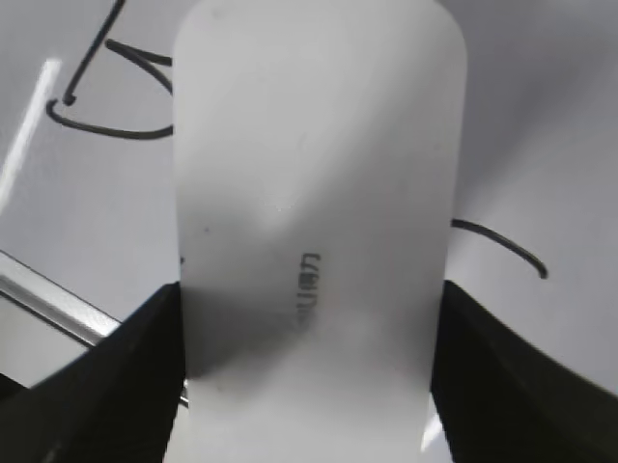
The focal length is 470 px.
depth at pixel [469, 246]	20.0 cm
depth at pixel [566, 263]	19.7 cm
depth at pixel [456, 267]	20.2 cm
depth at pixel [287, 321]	11.3 cm
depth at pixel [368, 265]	10.9 cm
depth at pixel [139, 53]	19.8 cm
